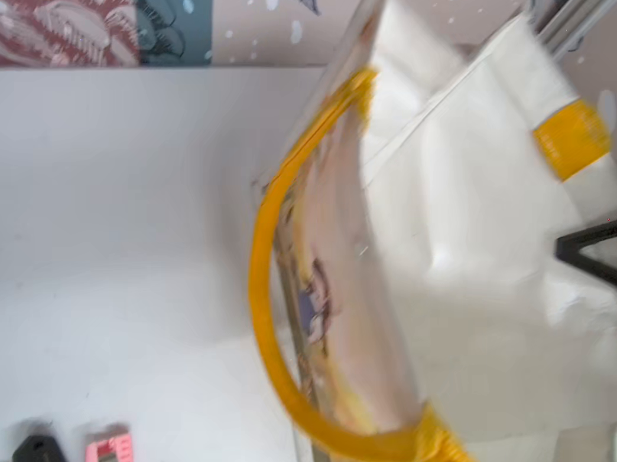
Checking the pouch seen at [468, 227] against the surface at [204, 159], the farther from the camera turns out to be the surface at [204, 159].
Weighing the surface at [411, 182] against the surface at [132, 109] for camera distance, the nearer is the surface at [411, 182].
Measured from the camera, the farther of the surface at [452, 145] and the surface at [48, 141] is the surface at [48, 141].
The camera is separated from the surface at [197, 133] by forty-five centimetres.
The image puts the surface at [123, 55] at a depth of forty-eight centimetres.
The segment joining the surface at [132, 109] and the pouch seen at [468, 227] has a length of thirty-six centimetres.
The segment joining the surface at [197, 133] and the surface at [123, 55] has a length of thirteen centimetres.
